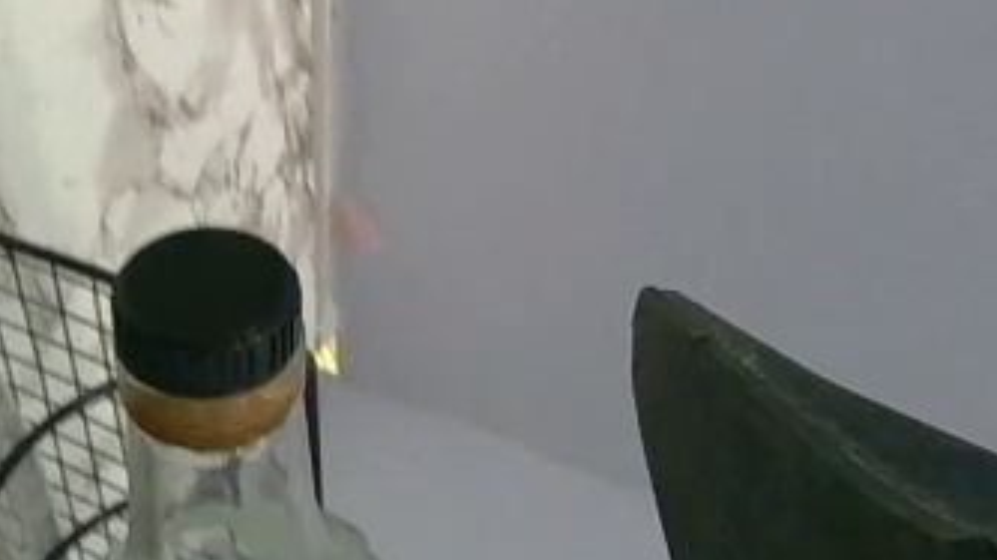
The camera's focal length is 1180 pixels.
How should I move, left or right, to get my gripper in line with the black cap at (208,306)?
Left!
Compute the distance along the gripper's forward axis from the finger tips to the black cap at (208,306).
1.5 cm along the approach axis.
